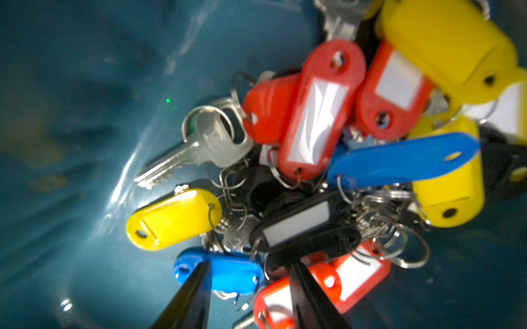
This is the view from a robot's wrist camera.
Tell me whether the storage box at [71, 142] sits left of the fingers.
=> Yes.
To center the blue tag at [228, 273] on the gripper's axis, what sideways and vertical motion is required? Use a full sentence.
=> Before approaching the blue tag at [228, 273], the arm must first move 0.015m to the left and 0.002m down.
Determine whether the keys at [313, 128] is positioned to the right of the gripper in the frame.
=> Yes.
